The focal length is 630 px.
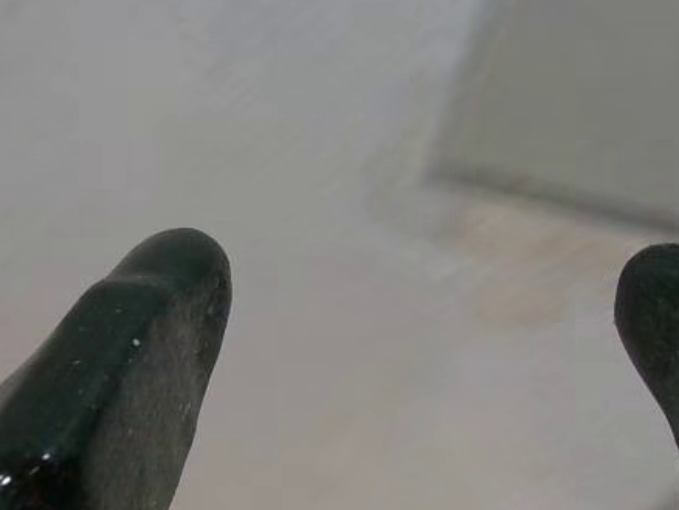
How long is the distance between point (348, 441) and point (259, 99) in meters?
0.129

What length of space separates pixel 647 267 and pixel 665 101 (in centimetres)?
9.4

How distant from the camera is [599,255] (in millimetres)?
189

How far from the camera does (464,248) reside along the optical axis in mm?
190

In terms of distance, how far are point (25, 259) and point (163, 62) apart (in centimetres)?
7.7

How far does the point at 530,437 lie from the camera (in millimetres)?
231

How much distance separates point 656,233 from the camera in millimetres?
185

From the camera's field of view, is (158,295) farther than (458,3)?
No

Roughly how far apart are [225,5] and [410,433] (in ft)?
0.515

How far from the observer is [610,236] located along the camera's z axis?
186 mm

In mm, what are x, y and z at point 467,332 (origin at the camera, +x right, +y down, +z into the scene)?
(42, 25, 207)

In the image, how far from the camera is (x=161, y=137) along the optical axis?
174mm

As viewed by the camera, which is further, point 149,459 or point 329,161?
point 329,161

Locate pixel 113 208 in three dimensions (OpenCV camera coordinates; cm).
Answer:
(-6.4, -1.4, 18.5)

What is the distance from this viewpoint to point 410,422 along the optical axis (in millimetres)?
228

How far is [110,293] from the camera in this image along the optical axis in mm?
75

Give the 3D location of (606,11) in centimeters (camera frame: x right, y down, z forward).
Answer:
(6.7, -6.1, 15.1)

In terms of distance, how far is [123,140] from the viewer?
0.572ft

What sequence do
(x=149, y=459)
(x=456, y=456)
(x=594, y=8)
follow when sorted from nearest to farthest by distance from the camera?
(x=149, y=459), (x=594, y=8), (x=456, y=456)

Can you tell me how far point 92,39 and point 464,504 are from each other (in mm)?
209

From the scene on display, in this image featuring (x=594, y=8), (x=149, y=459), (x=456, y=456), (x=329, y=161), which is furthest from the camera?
(x=456, y=456)

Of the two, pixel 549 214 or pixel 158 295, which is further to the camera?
pixel 549 214

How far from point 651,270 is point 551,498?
0.188 metres
